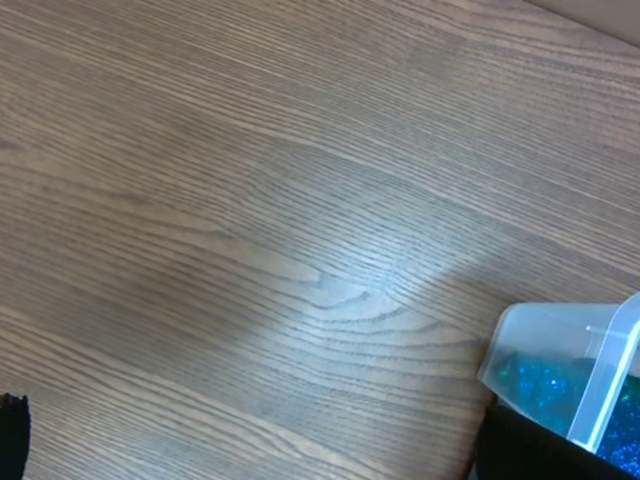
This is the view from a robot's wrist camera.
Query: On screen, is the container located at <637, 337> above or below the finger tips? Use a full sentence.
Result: The container located at <637, 337> appears above the finger tips in the shot.
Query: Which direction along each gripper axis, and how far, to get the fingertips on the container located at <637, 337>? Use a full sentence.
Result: Measured from the fingertips in the gripper frame, the container located at <637, 337> lies 18.7 cm to the right, 6.0 cm down and 11.3 cm forward.
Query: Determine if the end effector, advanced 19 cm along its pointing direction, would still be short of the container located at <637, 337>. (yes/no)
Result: No.
